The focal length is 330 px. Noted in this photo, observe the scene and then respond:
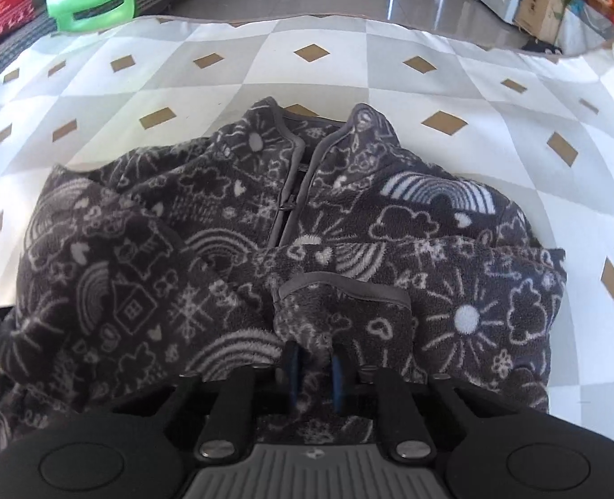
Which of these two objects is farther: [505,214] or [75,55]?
[75,55]

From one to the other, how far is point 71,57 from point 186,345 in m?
0.694

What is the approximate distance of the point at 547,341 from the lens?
158mm

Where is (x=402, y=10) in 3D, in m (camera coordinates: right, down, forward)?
(0.500, -1.302, 1.407)

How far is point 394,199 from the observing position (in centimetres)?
22.1

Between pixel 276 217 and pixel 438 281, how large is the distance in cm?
11.7

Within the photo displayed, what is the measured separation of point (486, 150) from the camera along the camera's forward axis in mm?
301

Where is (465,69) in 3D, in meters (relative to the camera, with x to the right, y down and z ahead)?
(0.263, -0.309, 0.458)

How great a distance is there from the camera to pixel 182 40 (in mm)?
531

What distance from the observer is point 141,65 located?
18.75 inches

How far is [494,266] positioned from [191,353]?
182mm

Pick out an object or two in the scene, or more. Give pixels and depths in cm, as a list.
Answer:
- fleece jacket [266,240]: 22.6 cm
- checked cloth [356,52]: 45.9 cm

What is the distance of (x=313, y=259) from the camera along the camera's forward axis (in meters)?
0.197

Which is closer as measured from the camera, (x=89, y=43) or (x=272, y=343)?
(x=272, y=343)

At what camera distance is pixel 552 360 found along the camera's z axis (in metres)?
0.183

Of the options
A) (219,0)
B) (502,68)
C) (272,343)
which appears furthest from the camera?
(219,0)

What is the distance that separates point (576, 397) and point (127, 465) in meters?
0.271

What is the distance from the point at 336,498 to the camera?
0.139 ft
